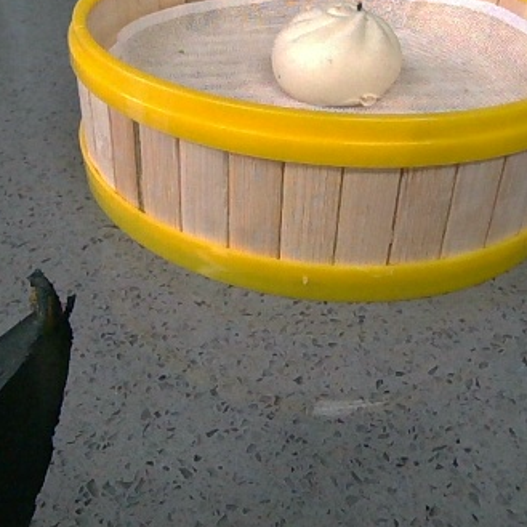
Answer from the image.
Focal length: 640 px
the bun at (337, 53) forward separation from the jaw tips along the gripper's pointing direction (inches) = 7.3
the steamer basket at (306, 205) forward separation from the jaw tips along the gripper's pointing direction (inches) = 3.5
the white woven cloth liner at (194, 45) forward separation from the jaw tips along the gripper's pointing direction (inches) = 9.6
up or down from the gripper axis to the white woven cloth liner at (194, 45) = down
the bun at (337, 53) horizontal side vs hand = right
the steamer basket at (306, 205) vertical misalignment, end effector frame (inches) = down by 1.2
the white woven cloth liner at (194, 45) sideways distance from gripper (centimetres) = left by 4.9
